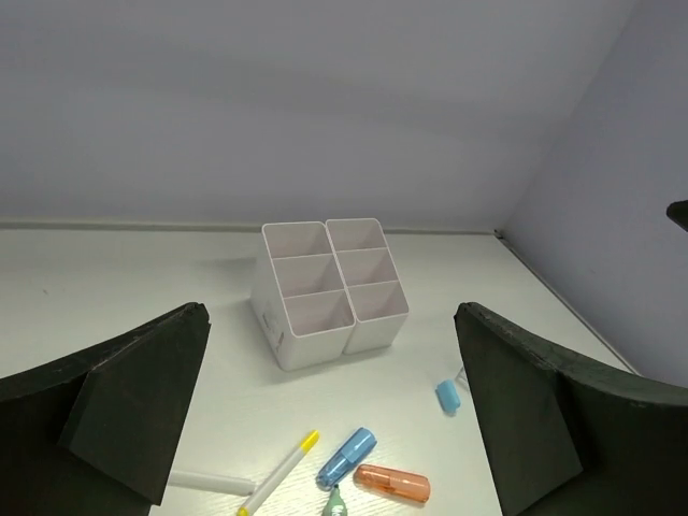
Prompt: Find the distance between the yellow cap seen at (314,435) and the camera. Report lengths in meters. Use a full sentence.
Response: In camera coordinates, the yellow cap seen at (314,435) has a depth of 0.482 m.

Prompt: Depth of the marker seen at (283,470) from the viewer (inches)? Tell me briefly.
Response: The depth of the marker seen at (283,470) is 17.6 in.

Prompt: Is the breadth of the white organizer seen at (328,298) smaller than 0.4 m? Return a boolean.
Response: true

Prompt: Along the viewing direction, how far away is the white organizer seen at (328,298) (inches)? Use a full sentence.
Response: The range from the camera to the white organizer seen at (328,298) is 22.1 in.

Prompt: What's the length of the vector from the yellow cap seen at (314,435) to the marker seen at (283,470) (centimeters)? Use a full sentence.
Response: The direct distance between the yellow cap seen at (314,435) and the marker seen at (283,470) works out to 5.2 cm.

